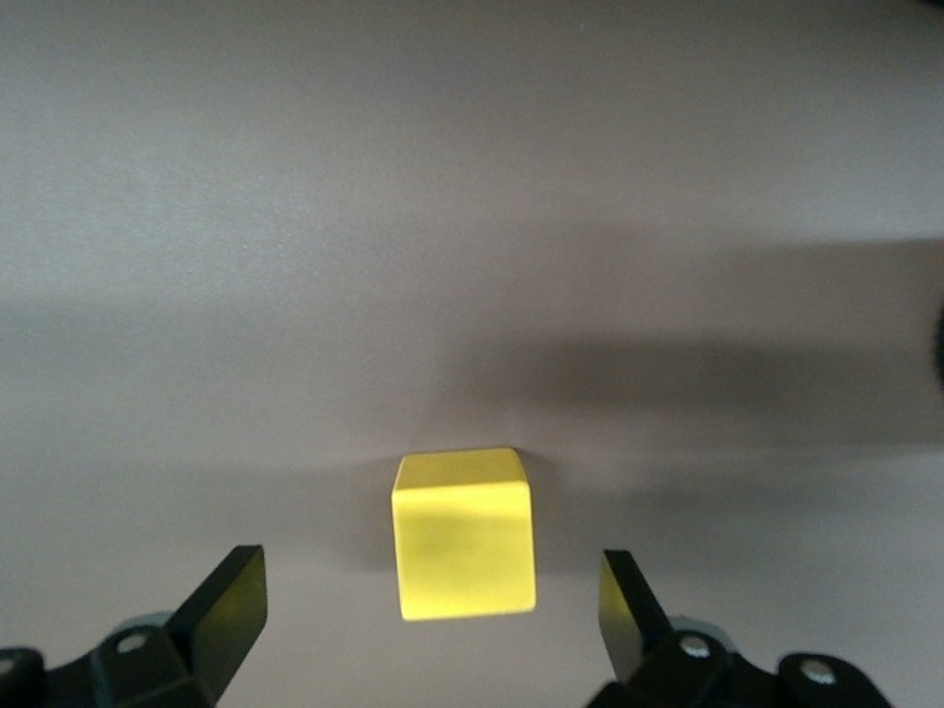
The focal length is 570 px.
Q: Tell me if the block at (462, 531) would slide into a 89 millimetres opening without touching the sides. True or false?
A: True
